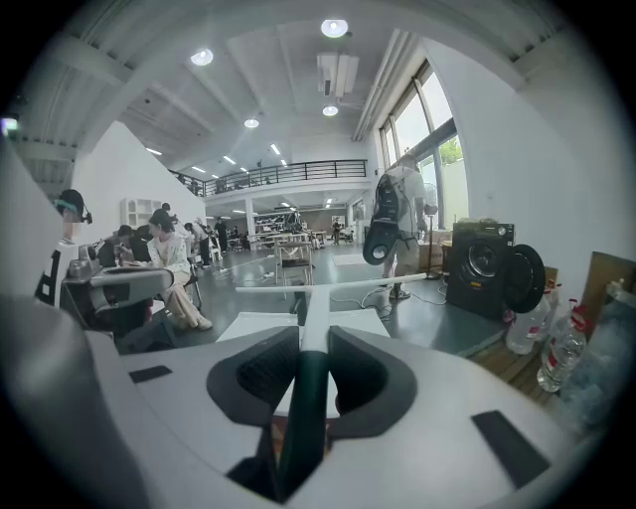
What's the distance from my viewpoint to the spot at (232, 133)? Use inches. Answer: 169.7
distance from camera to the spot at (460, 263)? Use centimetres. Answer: 116.4
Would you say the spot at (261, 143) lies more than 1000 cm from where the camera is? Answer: no
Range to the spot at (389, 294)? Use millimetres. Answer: 1696
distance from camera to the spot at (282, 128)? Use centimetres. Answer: 450.3
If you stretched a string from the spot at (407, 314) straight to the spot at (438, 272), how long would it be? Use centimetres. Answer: 133.0
